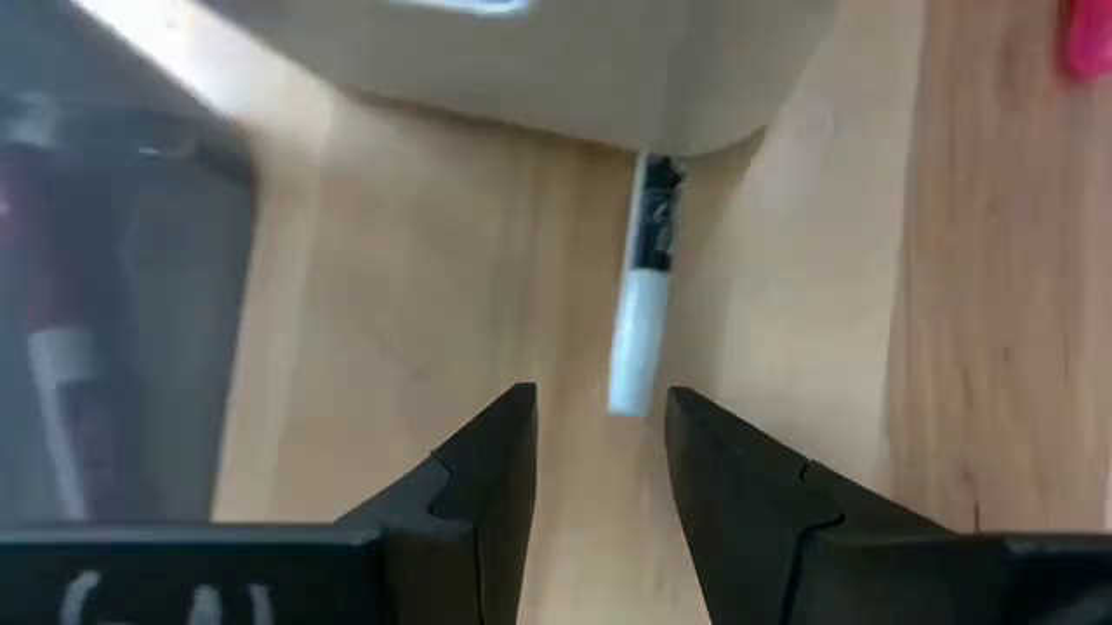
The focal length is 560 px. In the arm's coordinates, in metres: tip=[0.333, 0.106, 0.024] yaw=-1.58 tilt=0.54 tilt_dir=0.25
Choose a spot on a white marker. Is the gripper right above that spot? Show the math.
White marker: pixel (642, 296)
Where the gripper would land: (616, 415)
Gap right in the picture ≈ 0.006 m
Gap up in the picture ≈ 0.025 m
Picture right, in the arm's axes = (cos(yaw), sin(yaw)) = (cos(-1.58), sin(-1.58)) = (-0.009, -1.000)
Picture up, in the arm's axes = (-sin(yaw), cos(yaw)) = (1.000, -0.009)
Move = gap right × picture right + gap up × picture up = 0.006 × (-0.009, -1.000) + 0.025 × (1.000, -0.009) = (0.025, -0.006) m
Target = tip + move = (0.333, 0.106) + (0.025, -0.006) = (0.358, 0.100) m
Distance to move = √(0.025² + (-0.006)²) = 0.026 m
Lined up (within 0.02 m)? 0.026 ≥ 0.02, so no
